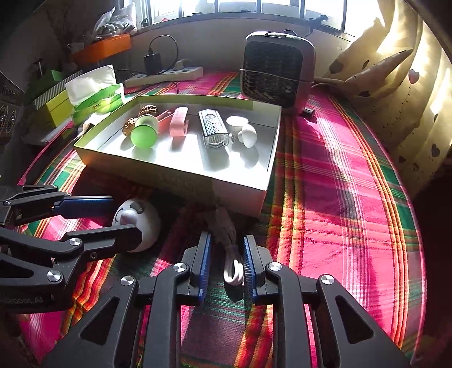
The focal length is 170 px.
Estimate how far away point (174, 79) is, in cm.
39.4
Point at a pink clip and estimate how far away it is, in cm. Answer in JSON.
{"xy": [178, 125], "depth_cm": 19.4}
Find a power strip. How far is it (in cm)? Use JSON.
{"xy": [192, 73], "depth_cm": 37.8}
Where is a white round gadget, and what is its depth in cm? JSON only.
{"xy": [138, 212], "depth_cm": 12.1}
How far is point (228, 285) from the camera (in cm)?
10.6
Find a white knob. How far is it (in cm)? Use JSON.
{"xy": [248, 136], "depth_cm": 17.7}
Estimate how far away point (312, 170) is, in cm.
17.2
